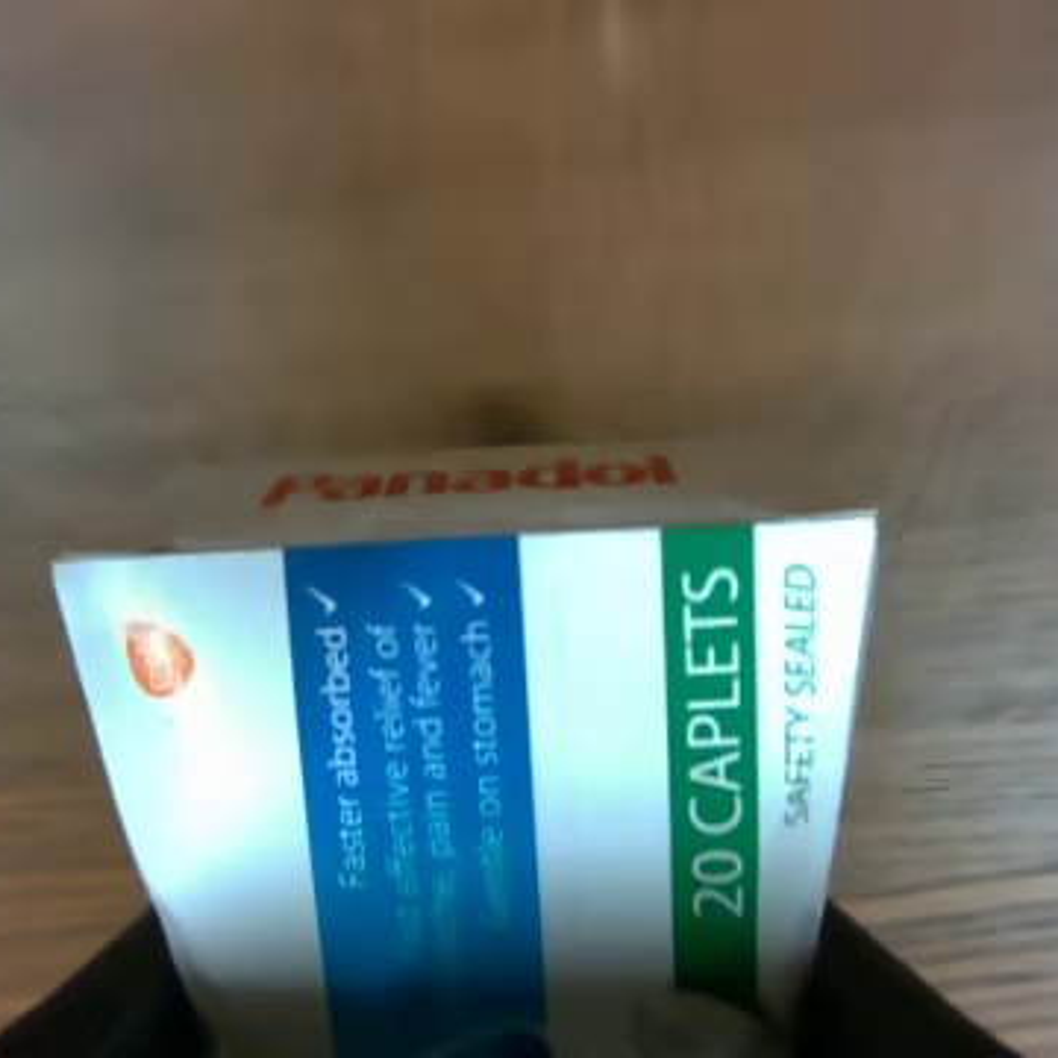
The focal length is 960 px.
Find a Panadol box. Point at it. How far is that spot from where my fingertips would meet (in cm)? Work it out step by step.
Where the fingertips would meet: pixel (515, 875), depth ≈ 9.5 cm
Panadol box: pixel (471, 677), depth ≈ 6.1 cm
Forward = object depth - fingertip depth = 6.1 - 9.5 = -3.4 cm
Right of the fingertips ≈ -0.3 cm
Down from the fingertips ≈ -2.5 cm
Straight-line distance = sqrt(forward^2 + right^2 + down^2) = sqrt((-3.4)^2 + (-0.3)^2 + (-2.5)^2) = 4.2 cm
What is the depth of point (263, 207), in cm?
10.2
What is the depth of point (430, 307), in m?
0.10
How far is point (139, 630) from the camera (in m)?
0.06
